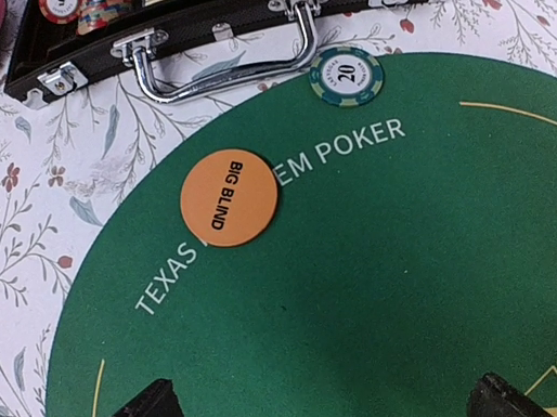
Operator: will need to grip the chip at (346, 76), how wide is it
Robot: Around 4.0 cm
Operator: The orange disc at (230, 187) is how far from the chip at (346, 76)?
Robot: Around 8.5 cm
